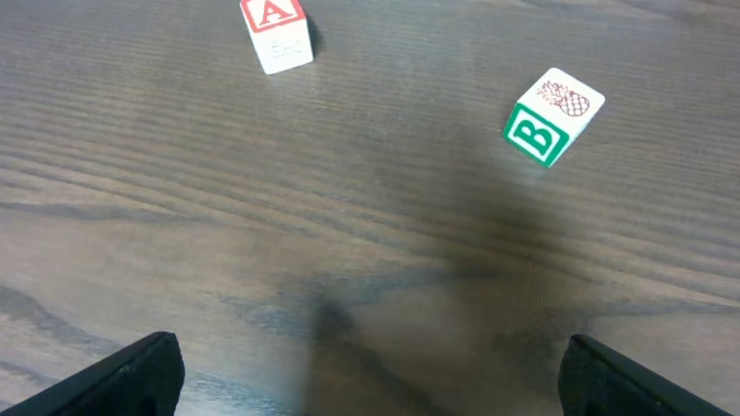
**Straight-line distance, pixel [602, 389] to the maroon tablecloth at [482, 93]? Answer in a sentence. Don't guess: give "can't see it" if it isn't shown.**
can't see it

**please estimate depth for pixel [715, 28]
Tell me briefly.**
Close to 25.4 cm.

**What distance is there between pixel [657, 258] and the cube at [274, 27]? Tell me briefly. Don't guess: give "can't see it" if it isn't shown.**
Somewhere around 22.2 cm.

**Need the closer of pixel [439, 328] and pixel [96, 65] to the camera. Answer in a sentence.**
Pretty sure it's pixel [439, 328].

